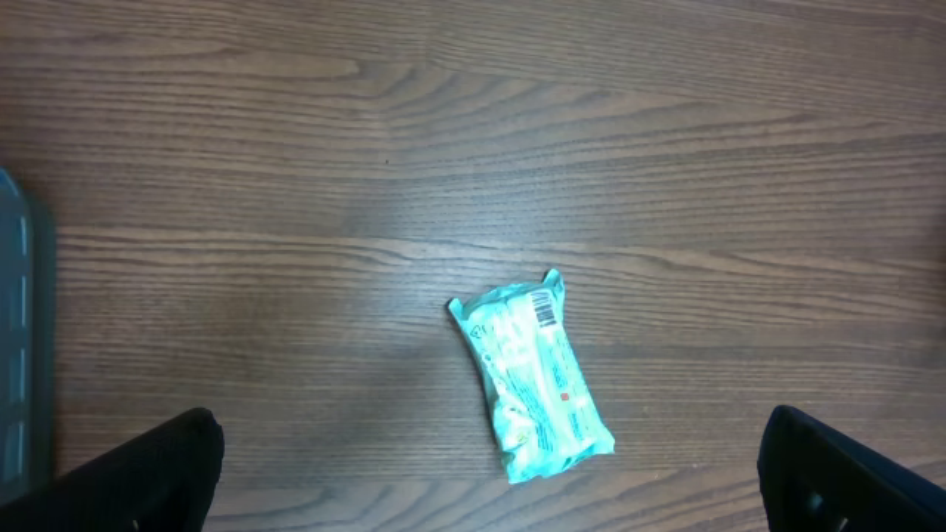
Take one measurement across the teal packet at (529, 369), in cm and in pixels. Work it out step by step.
Actual size: about 12.4 cm
Opposite edges: (503, 288), (562, 470)
Size in pixels = sqrt((562 - 503)^2 + (470 - 288)^2) = 191 px
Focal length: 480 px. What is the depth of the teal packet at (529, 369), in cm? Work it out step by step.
Depth = focal length * actual size / size in pixels = 480 * 12.4 / 191 = 31.2 cm
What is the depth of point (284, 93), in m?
0.318
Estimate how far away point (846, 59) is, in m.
0.408
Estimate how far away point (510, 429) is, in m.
0.306
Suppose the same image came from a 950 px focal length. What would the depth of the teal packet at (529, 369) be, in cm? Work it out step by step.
Depth = focal length * actual size / size in pixels = 950 * 12.4 / 191 = 61.7 cm
